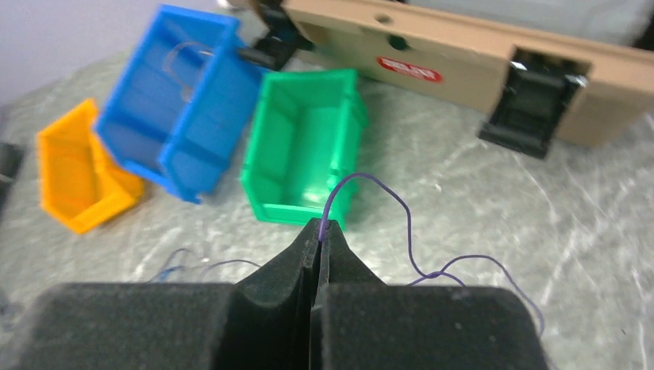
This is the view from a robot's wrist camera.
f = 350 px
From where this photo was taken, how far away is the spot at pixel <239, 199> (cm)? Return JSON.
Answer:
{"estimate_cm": 49.4}
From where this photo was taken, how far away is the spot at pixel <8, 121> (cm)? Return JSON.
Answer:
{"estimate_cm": 76.1}
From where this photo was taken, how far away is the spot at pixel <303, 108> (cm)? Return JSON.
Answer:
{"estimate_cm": 48.8}
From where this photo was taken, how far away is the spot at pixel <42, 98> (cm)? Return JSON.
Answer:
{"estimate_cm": 74.0}
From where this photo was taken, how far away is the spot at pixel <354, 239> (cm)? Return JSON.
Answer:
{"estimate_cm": 42.0}
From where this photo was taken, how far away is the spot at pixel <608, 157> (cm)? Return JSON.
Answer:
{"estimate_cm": 34.6}
